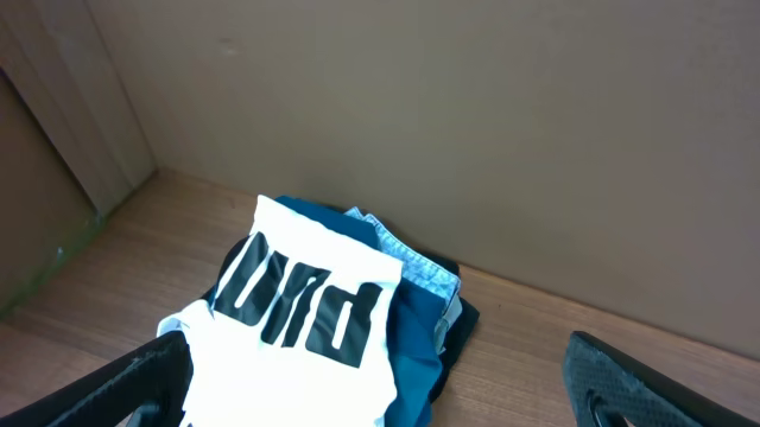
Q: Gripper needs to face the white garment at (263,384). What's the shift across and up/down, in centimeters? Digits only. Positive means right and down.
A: (-9.5, +19.1)
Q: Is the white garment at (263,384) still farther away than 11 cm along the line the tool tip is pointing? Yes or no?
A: Yes
